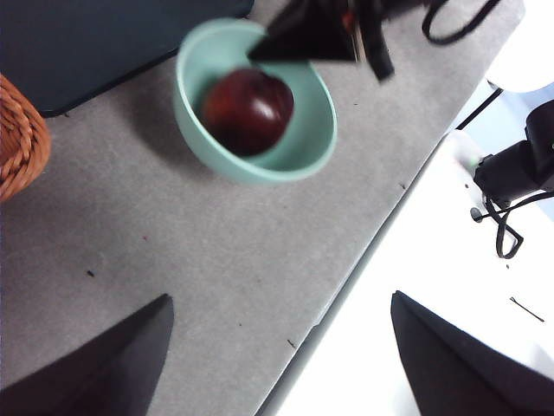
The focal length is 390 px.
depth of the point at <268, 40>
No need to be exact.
About 0.31 m.
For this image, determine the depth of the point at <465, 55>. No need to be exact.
Around 0.59 m.
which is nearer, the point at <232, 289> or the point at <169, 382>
The nearer one is the point at <169, 382>.
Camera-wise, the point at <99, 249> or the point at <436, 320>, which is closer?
The point at <436, 320>, by the look of it.
